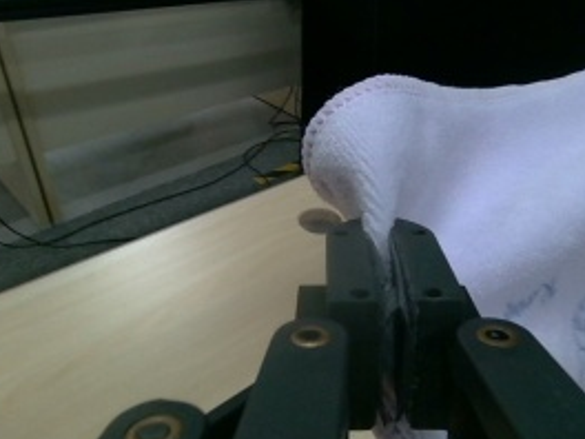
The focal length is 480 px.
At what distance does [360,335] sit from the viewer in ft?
0.26

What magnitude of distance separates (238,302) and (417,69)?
42.34 inches

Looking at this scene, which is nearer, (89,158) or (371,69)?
(371,69)

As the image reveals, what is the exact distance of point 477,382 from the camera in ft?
0.20

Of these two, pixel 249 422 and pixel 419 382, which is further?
pixel 419 382

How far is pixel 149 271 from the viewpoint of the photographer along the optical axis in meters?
0.46

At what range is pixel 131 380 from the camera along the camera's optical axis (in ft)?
1.20

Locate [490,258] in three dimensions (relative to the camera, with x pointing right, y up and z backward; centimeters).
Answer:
(6.4, -1.3, -15.1)

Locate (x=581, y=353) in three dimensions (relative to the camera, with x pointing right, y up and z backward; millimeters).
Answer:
(115, -54, -182)

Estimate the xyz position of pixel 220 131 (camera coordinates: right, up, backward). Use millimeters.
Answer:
(-301, 372, -2087)

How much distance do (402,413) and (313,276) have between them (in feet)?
1.24

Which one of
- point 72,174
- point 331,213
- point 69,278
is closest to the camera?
point 69,278

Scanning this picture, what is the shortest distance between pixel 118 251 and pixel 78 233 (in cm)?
111.8

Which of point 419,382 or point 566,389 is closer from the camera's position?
point 566,389

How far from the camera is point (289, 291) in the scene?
447mm

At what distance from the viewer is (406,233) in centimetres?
10.2

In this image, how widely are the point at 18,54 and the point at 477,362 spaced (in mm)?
1469

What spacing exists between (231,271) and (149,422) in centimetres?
41.0

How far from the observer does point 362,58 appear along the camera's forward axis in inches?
54.27

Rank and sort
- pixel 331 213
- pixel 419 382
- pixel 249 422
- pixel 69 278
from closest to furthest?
pixel 249 422 < pixel 419 382 < pixel 69 278 < pixel 331 213

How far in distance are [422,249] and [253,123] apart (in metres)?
2.13

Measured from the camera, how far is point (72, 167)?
1769 mm

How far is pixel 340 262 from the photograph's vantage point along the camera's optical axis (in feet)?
0.29
